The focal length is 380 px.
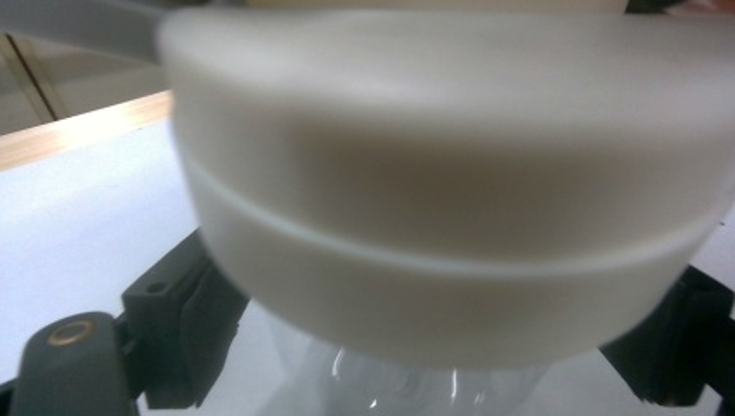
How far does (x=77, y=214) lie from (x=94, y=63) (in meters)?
1.247

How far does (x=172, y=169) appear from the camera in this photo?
0.718ft

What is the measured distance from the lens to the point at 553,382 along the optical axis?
5.10 inches

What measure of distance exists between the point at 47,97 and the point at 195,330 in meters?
1.396

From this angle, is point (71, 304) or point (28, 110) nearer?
point (71, 304)

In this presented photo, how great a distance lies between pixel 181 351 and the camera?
6.1 centimetres

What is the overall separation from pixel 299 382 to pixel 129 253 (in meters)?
0.101

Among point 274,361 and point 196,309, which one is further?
point 274,361

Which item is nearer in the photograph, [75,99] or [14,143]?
[14,143]

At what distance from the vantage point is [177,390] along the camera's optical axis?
0.062 m

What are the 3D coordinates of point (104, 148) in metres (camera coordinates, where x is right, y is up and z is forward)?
(-0.164, 0.038, 0.233)

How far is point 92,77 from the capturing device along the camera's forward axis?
3.748 ft

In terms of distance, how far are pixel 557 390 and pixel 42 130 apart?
376mm

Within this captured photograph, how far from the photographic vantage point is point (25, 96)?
1.042m

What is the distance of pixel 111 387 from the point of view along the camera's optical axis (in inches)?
1.89

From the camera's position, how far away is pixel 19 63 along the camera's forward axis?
1003 millimetres

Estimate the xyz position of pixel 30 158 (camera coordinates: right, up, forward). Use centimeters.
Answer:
(-23.6, 3.5, 26.1)

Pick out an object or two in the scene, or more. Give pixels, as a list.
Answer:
- wide white lid (451, 200)
- clear container (408, 390)
